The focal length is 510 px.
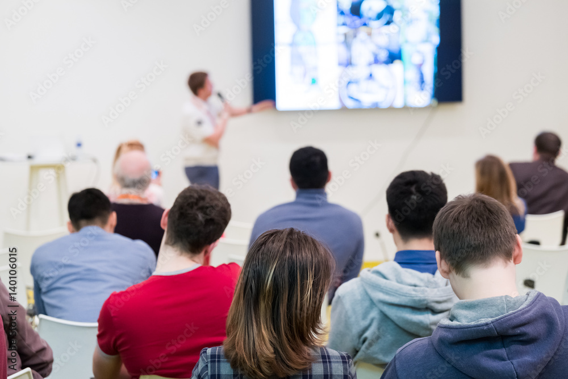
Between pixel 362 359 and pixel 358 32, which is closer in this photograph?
pixel 362 359

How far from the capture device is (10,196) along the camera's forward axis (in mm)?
5344

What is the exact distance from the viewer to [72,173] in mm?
5367

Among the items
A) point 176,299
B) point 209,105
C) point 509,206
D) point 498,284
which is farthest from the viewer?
point 209,105

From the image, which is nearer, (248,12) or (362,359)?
(362,359)

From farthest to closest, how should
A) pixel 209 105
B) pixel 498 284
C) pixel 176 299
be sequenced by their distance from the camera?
pixel 209 105
pixel 176 299
pixel 498 284

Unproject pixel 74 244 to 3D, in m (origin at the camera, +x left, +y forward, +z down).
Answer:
(0.90, 2.20, 0.23)

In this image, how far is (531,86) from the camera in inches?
202

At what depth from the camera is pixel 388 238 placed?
5.29 meters

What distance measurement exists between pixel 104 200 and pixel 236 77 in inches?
119

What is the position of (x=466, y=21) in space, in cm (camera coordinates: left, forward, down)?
(-180, 502, -165)

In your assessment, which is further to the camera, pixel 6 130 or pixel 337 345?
pixel 6 130

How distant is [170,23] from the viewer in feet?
17.0

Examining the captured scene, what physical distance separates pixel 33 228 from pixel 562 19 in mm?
5749

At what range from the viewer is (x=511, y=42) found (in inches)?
199

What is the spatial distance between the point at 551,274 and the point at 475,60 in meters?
3.10

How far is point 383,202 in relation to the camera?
5309 mm

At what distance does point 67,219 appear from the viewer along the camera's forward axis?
16.8ft

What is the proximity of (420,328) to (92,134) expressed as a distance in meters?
4.68

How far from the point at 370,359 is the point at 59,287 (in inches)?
51.9

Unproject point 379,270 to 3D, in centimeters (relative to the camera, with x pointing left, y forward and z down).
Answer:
(-28, 148, 23)

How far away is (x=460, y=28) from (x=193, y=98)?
105 inches

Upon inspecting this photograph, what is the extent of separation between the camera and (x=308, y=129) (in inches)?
206
